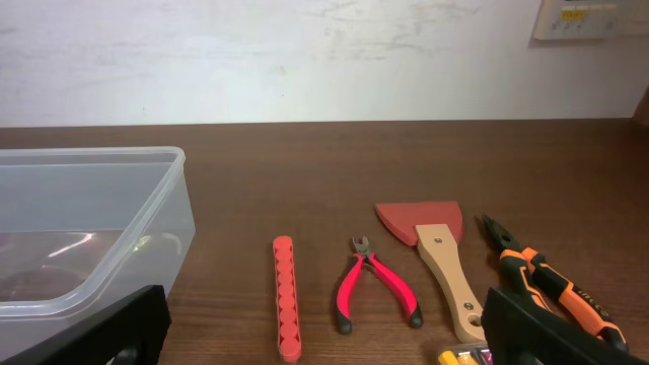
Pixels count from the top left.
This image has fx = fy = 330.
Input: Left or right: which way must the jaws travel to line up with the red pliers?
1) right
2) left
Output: 1
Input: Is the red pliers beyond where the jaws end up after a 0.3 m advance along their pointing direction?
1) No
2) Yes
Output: 1
